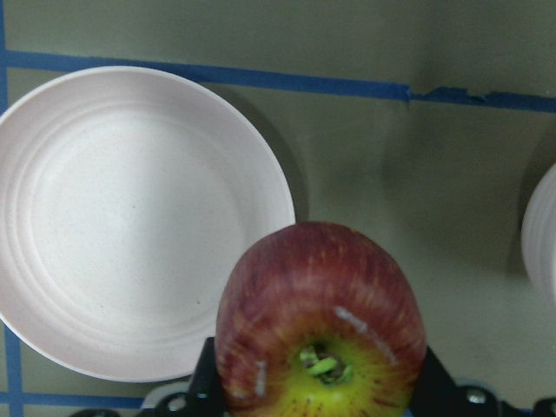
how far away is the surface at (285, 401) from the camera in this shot approximately 11.8 centimetres
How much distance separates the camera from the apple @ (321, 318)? approximately 11.5 centimetres
